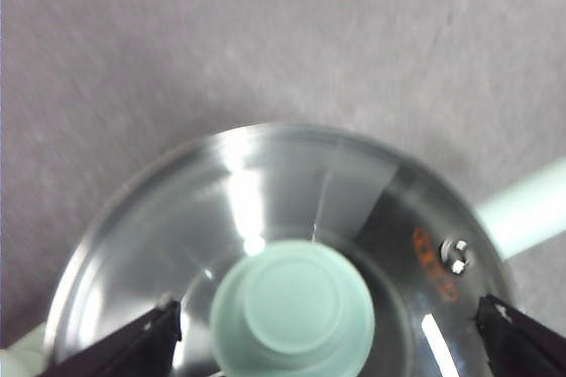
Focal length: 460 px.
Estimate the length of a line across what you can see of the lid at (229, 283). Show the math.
Physical size ≈ 15.3 cm
Endpoints: (61, 282), (504, 285)
Apparent size = √((504 − 61)² + (285 − 282)²) = 443 px
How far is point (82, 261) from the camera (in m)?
0.158
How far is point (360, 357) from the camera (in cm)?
13.5
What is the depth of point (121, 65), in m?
0.363
